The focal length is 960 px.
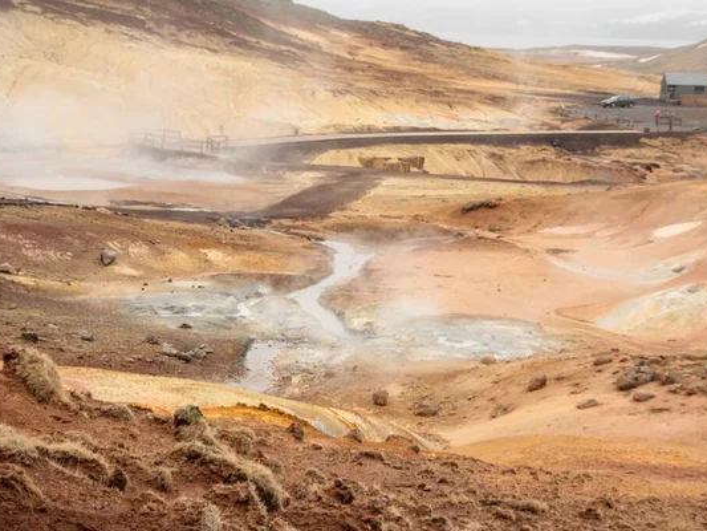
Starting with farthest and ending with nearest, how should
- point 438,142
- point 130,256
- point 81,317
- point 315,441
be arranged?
point 438,142, point 130,256, point 81,317, point 315,441

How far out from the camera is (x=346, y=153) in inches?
2252

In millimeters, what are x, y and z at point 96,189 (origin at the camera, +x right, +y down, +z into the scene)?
(-11058, -3278, 41128)

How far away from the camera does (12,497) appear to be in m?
6.92

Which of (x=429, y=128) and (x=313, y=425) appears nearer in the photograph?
(x=313, y=425)

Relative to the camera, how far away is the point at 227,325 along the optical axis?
23.4m

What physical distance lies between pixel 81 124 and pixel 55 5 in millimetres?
22477

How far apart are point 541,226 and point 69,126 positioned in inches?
1160

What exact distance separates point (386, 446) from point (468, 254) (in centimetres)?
2129

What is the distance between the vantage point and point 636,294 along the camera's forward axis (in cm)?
2763

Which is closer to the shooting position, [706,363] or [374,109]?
[706,363]

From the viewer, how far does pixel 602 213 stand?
1535 inches

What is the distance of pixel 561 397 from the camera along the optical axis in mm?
17537

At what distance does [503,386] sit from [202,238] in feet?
49.0

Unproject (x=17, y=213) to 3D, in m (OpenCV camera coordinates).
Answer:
(-9.83, -1.53, 27.99)

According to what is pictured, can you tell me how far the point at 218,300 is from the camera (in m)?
25.2

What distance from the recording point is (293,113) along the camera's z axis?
68312 mm

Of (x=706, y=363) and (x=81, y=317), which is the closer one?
(x=706, y=363)

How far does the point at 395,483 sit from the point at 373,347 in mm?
12245

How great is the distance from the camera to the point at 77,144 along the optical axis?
52248 millimetres

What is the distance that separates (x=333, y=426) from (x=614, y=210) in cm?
2678

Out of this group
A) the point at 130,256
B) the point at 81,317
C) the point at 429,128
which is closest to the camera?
the point at 81,317

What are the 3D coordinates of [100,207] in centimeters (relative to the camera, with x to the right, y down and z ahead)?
(-913, -208, 3450)
